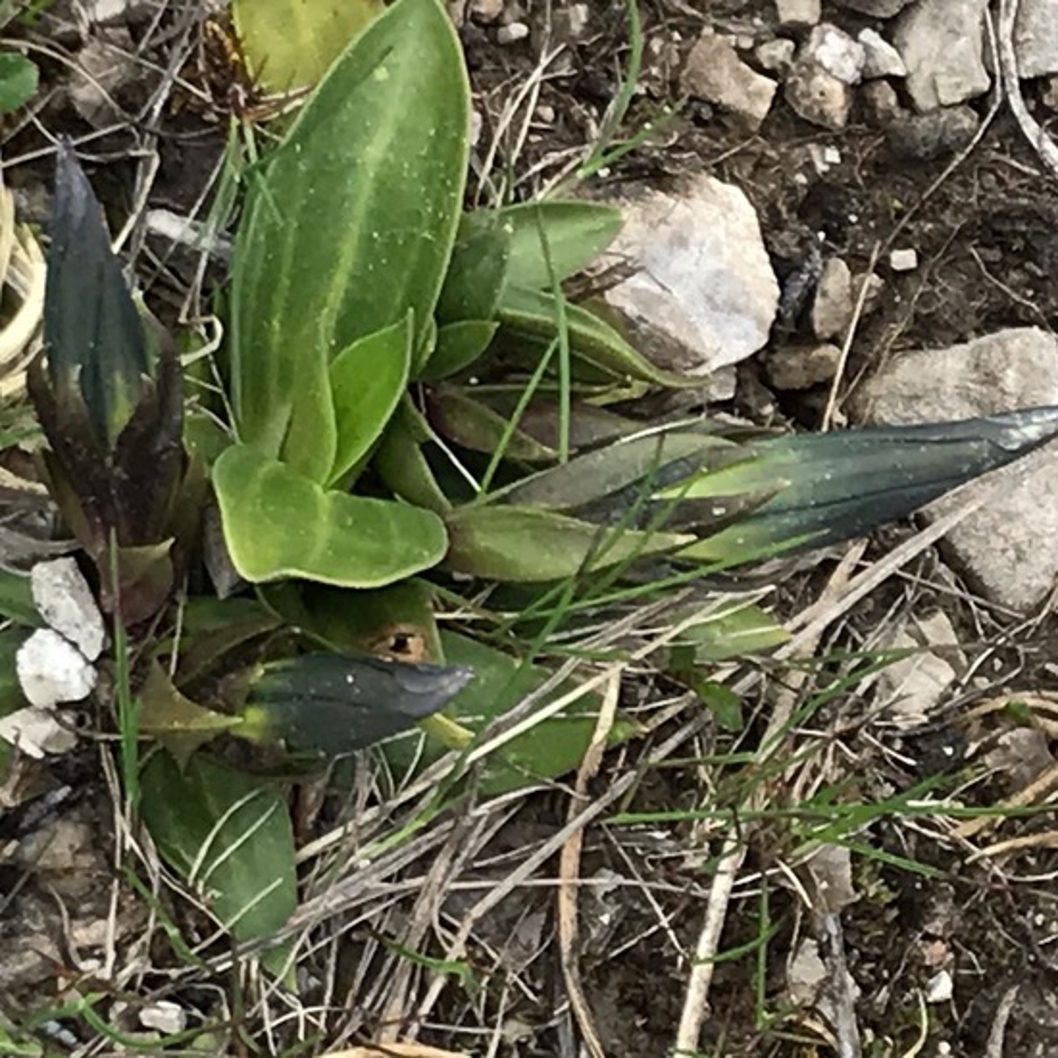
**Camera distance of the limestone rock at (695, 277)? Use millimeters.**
302 mm

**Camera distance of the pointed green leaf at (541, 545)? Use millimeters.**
271 mm

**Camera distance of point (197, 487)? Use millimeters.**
266 mm

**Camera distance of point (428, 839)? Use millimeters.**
286 mm

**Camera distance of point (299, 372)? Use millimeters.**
270 mm

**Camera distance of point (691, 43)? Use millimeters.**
313 mm

